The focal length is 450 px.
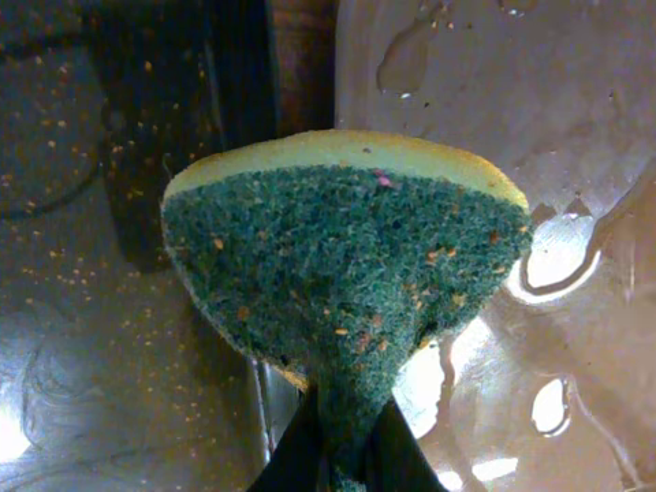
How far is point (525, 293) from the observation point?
16.2 cm

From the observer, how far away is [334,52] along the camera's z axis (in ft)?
0.370

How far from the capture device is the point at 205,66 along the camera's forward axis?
108 mm

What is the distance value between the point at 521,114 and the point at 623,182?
55mm

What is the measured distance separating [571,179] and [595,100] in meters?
0.026

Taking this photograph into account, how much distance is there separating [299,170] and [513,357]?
143 millimetres

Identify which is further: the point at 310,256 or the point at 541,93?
the point at 541,93

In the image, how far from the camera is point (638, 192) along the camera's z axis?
0.157 metres

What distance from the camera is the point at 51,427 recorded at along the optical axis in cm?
13.6

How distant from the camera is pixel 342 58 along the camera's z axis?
0.373 ft

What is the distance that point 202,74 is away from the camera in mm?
108

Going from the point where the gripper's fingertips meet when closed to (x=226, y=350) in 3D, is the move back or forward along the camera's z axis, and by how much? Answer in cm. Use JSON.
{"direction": "forward", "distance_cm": 4.5}

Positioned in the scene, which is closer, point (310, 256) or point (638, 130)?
point (310, 256)

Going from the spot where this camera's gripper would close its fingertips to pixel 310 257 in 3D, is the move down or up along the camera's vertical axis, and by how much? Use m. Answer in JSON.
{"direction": "up", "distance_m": 0.032}

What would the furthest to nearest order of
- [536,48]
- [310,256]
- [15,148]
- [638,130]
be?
[638,130], [536,48], [15,148], [310,256]

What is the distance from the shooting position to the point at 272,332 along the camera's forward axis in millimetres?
79

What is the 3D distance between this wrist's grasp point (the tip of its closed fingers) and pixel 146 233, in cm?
6.9

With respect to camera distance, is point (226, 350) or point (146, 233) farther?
point (226, 350)

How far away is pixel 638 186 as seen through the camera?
0.156 m

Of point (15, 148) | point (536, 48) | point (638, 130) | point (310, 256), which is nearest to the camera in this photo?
point (310, 256)

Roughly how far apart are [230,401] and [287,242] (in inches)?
3.74

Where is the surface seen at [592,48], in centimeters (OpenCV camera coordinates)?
(8.1, -6.0, 13.0)

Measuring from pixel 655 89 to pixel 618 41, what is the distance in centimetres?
2.5

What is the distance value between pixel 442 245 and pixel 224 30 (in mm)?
74

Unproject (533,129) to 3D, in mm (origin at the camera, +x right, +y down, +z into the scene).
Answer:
(65, -37, 136)

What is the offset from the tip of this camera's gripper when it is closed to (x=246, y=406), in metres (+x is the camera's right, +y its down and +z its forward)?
(-0.032, 0.020, 0.056)

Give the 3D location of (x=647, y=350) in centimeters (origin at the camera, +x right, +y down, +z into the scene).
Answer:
(14.8, 4.9, 19.6)
